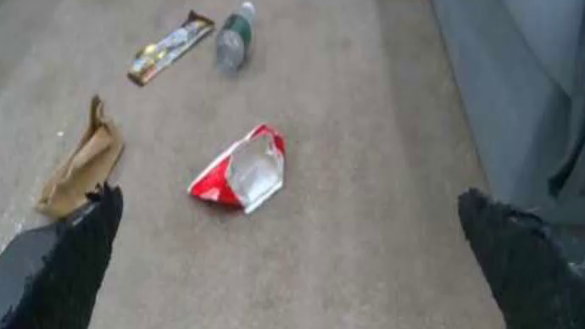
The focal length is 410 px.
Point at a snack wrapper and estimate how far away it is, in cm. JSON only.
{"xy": [170, 49], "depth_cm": 87.5}
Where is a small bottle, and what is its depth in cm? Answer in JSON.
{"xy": [234, 36], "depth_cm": 78.2}
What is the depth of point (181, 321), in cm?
52.3
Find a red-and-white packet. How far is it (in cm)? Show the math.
Location: (242, 170)
Endpoints: (212, 202), (284, 143)
Span in pixels = √((284 − 212)² + (202 − 143)²) = 93 px
Physical span ≈ 13.9 cm
Depth = focal length × physical span ÷ span in pixels = 410 × 13.9 ÷ 93 = 61.3 cm
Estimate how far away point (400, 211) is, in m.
0.60
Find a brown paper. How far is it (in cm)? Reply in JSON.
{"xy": [82, 159], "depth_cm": 63.4}
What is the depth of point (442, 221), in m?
0.58
